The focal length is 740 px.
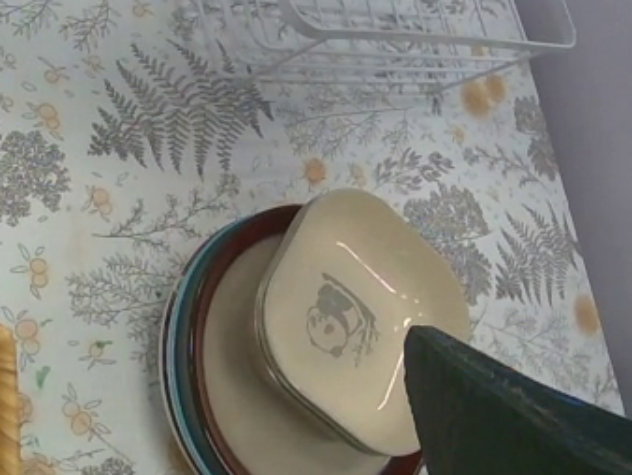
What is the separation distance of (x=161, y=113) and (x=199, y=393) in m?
0.190

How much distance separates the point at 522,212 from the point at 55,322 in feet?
1.581

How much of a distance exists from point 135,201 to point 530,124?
471 millimetres

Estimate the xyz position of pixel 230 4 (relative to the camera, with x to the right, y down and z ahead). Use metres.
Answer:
(-0.064, -0.173, 0.546)

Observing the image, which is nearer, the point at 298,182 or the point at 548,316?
the point at 298,182

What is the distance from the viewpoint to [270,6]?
1.881ft

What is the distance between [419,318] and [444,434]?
1.227 feet

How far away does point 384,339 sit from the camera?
1.623 feet

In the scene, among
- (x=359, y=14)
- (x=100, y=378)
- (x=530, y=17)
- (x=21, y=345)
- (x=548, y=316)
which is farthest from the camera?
(x=530, y=17)

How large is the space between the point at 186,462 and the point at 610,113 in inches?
22.86

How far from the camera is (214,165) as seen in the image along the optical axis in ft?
1.637

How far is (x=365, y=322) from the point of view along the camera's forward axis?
1.609 feet

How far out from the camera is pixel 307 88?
0.578 meters

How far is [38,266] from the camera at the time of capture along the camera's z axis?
15.65 inches

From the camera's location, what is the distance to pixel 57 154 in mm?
421

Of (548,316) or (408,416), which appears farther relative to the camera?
(548,316)

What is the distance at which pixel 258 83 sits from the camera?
0.545 m

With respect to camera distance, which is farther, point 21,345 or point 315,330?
point 315,330

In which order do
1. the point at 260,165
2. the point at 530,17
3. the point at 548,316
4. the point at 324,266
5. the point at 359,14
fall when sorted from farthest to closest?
1. the point at 530,17
2. the point at 548,316
3. the point at 359,14
4. the point at 260,165
5. the point at 324,266

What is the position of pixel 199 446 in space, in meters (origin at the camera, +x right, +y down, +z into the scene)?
(-0.065, 0.117, 0.403)

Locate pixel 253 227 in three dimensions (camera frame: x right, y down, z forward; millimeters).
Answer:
(-39, -6, 454)

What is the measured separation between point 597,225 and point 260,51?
1.431 ft

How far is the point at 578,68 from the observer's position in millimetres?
815
